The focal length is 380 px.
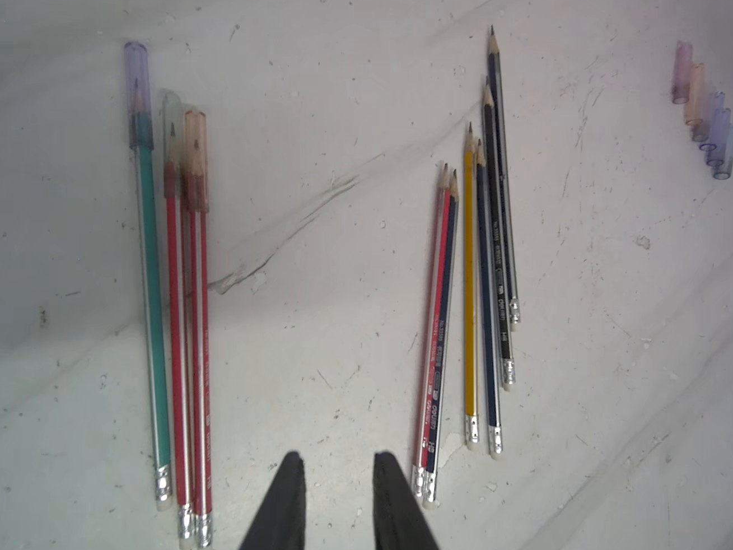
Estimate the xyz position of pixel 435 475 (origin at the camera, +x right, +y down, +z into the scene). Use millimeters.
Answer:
(39, 108, 224)

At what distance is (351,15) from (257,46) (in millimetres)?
61

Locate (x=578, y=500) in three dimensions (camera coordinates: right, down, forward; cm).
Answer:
(14.2, 14.1, 26.8)

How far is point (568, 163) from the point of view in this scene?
27.5cm

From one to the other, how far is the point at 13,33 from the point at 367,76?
17.3 centimetres

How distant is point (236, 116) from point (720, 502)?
44.3cm

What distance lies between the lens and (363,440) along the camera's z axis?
0.214m

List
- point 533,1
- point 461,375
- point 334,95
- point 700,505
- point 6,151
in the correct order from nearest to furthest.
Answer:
point 6,151 → point 334,95 → point 461,375 → point 533,1 → point 700,505

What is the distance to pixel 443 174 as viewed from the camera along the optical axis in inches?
9.16

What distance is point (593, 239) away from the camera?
11.07 inches

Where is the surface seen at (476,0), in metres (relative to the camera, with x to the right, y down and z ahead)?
(0.073, -0.172, 0.250)

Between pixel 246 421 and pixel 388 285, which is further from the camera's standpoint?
pixel 388 285

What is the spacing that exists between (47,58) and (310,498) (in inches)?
9.42

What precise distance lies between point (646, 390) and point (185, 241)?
1.088ft

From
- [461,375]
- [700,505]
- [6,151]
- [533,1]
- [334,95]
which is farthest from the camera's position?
[700,505]

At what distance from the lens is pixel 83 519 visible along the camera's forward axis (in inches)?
6.54

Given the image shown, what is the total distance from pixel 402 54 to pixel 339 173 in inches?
3.31

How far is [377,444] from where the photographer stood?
0.712ft

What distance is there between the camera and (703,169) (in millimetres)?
328

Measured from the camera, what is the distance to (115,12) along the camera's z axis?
173 millimetres

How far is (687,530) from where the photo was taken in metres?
0.306

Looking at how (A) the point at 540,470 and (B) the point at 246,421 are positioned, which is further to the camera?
(A) the point at 540,470

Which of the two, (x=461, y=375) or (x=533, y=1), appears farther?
(x=533, y=1)
